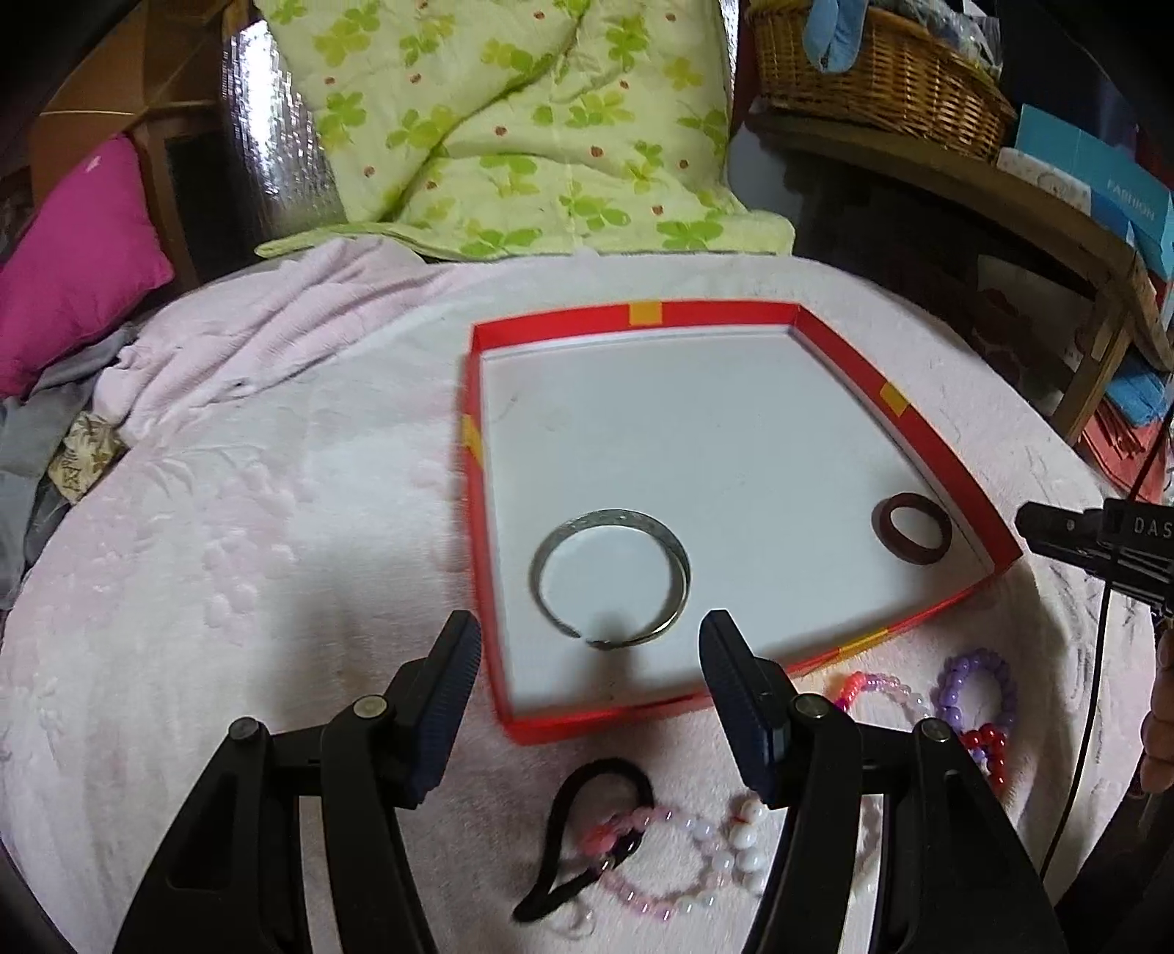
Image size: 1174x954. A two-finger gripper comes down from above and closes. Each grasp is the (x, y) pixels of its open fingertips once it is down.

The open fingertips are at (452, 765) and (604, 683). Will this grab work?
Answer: No

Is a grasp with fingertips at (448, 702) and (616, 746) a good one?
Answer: No

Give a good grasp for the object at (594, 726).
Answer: [[598, 771], [602, 691]]

